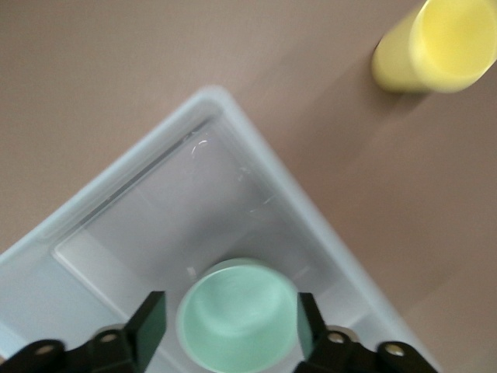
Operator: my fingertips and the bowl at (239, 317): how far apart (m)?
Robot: 0.196
